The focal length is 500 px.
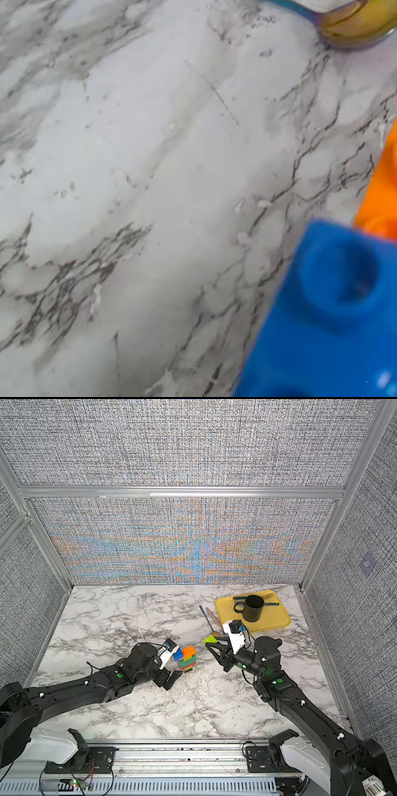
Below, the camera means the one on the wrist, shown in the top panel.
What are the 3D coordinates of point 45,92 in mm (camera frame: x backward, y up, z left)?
(-292, 45, 68)

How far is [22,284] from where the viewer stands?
9.36 inches

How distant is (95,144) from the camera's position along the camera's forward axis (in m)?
0.267

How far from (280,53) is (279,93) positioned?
0.081 ft

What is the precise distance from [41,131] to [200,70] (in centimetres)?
8.1

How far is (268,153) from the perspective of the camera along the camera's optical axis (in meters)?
0.239

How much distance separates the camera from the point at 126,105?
0.275 metres

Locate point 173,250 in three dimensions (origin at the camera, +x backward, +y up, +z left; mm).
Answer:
(-226, -22, 9)

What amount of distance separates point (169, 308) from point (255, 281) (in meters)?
0.036

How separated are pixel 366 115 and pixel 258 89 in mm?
55

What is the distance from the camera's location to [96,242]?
0.239 m

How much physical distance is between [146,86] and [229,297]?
0.388 ft

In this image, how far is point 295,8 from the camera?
0.279 m

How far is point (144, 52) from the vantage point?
0.291 m

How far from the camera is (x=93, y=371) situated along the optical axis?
0.208 metres

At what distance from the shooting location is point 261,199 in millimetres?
227

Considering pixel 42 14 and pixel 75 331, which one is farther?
pixel 42 14

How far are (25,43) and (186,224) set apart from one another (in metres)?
0.140

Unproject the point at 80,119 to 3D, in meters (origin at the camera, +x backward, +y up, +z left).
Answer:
(-0.278, 0.032, 0.051)
